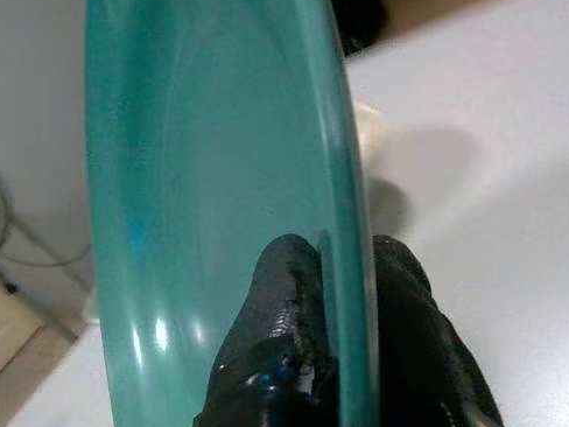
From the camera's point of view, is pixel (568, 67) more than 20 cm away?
Yes.
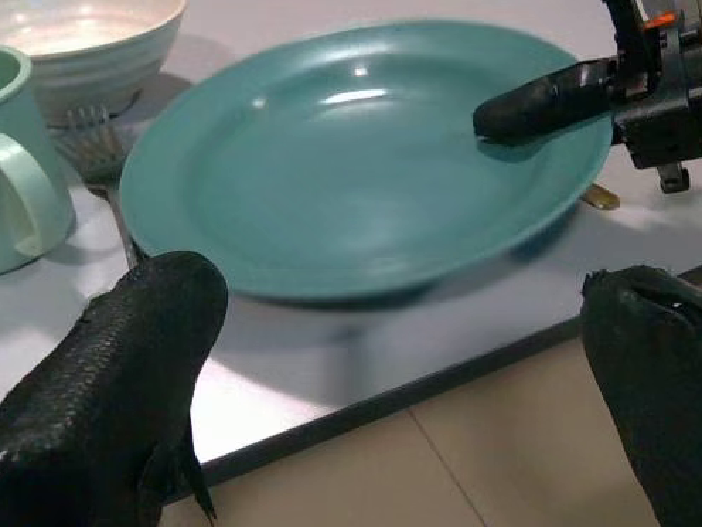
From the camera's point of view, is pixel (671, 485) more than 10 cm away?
No.
